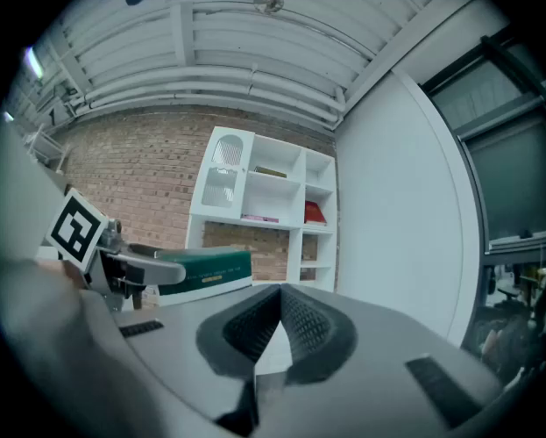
In the actual world, pixel (343,135) is how far from pixel (306,282)?
A. 3070 millimetres B. 1730 millimetres C. 5447 millimetres
Answer: B.
Distance of pixel (306,282) from the lens?
A. 518 millimetres B. 1090 millimetres C. 2295 millimetres D. 246 millimetres
Answer: B.
Measured from the camera, is pixel (312,152) farther than pixel (343,135)?
A. Yes B. No
Answer: B.
please estimate depth for pixel (357,140)
A. 1152 millimetres B. 813 millimetres
Answer: A.
